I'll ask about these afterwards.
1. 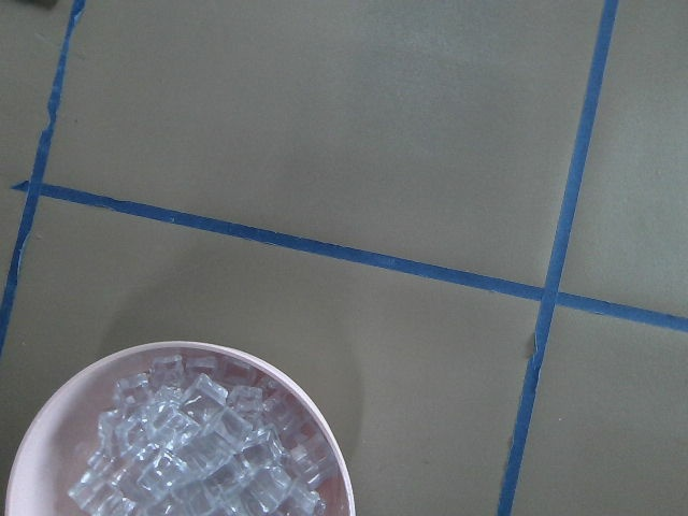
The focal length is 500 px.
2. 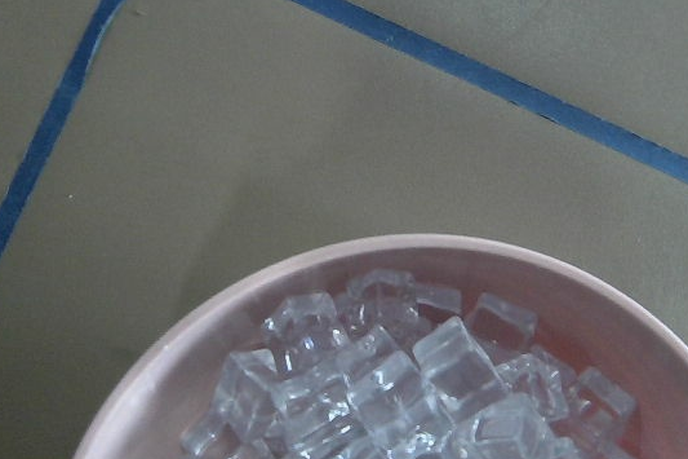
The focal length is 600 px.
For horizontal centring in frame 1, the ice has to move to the right.
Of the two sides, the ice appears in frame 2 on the right.
